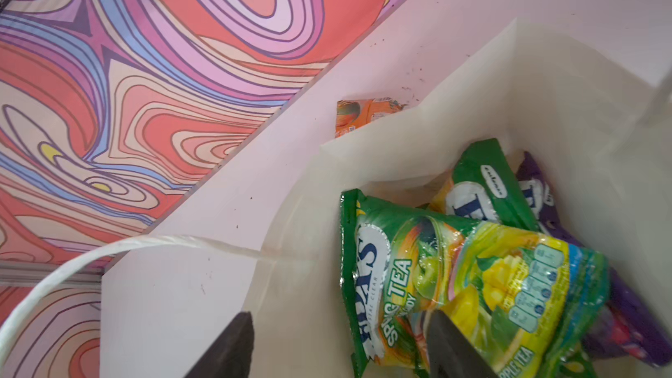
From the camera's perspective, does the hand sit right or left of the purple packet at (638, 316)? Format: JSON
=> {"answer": "left"}
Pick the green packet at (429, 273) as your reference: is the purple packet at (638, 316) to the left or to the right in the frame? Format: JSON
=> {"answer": "right"}
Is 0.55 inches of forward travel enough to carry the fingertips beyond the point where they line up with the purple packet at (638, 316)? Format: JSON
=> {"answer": false}
